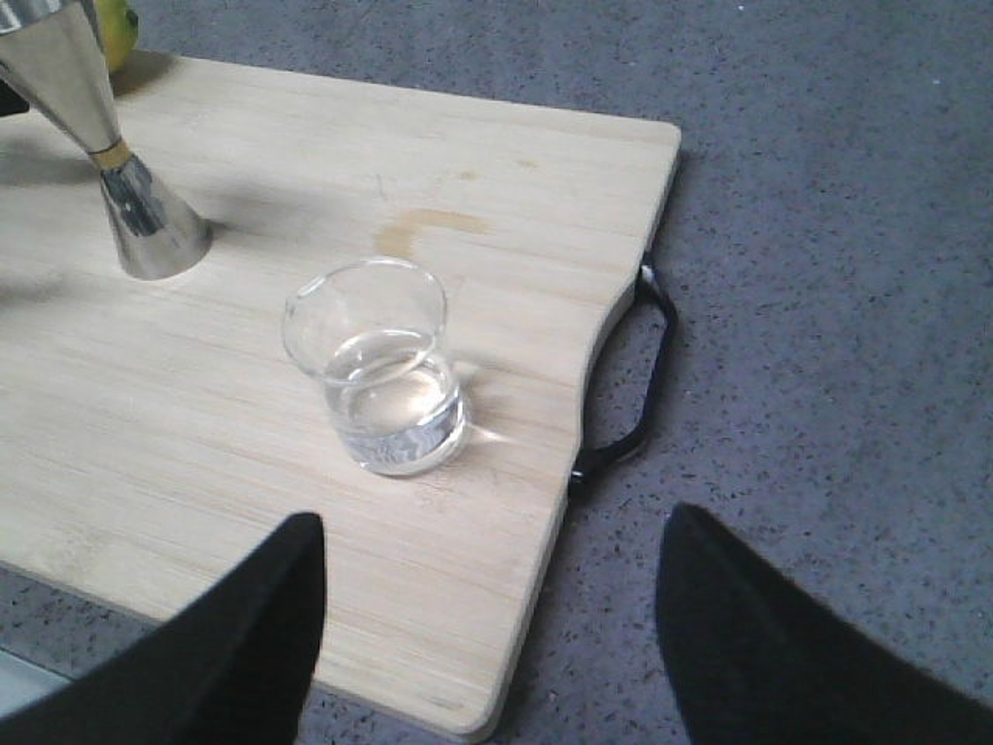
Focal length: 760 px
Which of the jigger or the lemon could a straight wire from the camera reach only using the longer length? the lemon
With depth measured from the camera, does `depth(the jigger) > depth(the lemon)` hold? no
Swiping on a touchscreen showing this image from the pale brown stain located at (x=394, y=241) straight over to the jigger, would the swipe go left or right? left
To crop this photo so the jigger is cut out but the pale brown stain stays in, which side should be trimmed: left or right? left
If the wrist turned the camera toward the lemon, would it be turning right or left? left
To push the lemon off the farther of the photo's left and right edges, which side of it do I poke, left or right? left
